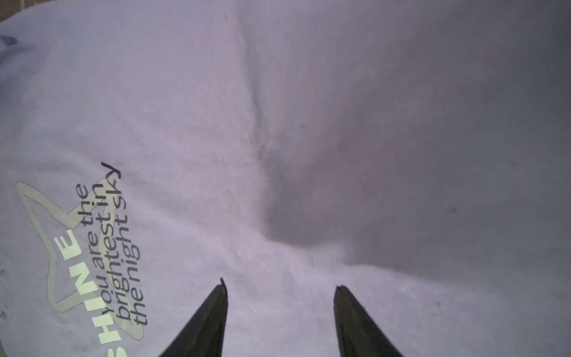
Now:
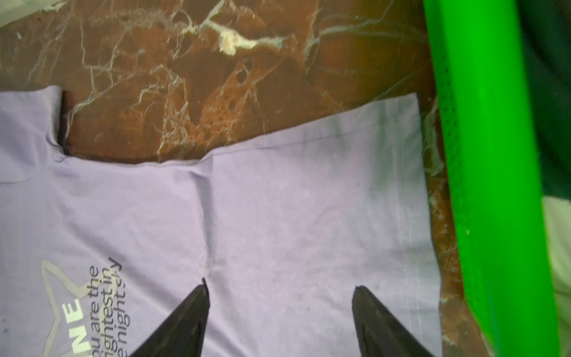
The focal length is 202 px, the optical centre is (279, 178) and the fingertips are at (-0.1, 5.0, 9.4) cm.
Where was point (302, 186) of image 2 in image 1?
out of view
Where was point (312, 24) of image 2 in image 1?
out of view
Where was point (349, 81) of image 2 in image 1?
out of view
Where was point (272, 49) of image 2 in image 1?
out of view
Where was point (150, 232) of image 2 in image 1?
[150, 111]
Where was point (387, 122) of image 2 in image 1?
out of view
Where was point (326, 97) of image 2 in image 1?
out of view
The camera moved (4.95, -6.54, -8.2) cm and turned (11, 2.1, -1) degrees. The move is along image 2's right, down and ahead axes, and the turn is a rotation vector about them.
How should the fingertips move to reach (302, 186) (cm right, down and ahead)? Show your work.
In image 1: out of view, so can't triangulate
Depth ≈ 17.3 cm
Right of the camera = (x − centre x) × depth / focal length = (302 − 279) × 17.3 / 202 = 2.0 cm
Down from the camera = (y − centre y) × depth / focal length = (186 − 178) × 17.3 / 202 = 0.7 cm
From the fingertips = (right, down, depth) − fingertips = (2.0, 0.7, 17.3) − (-0.1, 5.0, 9.4) = (2.1, -4.3, 7.9) cm
Between the fingers? no
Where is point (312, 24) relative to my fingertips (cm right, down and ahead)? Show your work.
In image 1: out of view, so can't triangulate
Depth ≈ 17.0 cm
Right of the camera ≈ 2.8 cm
Down from the camera ≈ -12.2 cm
From the fingertips = (right, down, depth) − fingertips = (2.8, -12.2, 17.0) − (-0.1, 5.0, 9.4) = (2.9, -17.2, 7.6) cm
Between the fingers? no
